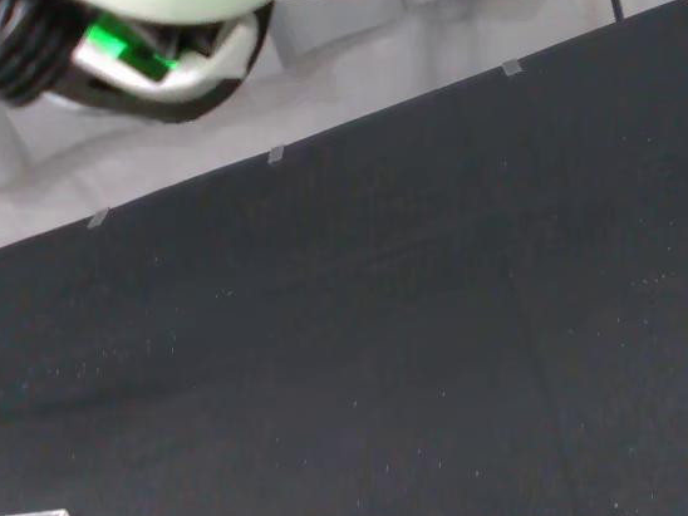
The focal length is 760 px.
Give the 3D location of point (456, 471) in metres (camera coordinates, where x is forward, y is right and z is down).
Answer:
(0.428, 0.062, 0.119)

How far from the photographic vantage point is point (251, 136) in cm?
116.6

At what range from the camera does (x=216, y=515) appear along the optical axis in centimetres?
47.2

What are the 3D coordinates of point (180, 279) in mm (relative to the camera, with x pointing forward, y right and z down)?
(756, -160, 21)

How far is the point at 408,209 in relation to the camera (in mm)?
698

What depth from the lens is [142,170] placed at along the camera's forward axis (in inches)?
46.77

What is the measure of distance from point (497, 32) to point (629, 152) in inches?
20.81

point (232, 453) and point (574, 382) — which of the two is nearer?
point (574, 382)

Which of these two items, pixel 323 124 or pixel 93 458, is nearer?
pixel 93 458

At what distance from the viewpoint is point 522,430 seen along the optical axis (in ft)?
1.426

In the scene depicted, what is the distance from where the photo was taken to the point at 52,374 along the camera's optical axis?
0.695m

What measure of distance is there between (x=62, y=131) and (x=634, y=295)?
0.919m

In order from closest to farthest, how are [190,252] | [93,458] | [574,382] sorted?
1. [574,382]
2. [93,458]
3. [190,252]

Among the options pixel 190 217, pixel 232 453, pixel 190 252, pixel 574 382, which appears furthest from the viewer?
pixel 190 217

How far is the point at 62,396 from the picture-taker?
65.8 cm

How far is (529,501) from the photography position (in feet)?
1.293

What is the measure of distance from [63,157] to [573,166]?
0.812 m

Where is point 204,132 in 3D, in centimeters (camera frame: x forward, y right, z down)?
(115.9, -21.1, -19.0)

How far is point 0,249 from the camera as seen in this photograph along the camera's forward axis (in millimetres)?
1029

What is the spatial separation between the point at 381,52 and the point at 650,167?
586 mm

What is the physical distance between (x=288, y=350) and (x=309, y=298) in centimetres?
6.5

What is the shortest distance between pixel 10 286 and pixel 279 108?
45.6 cm
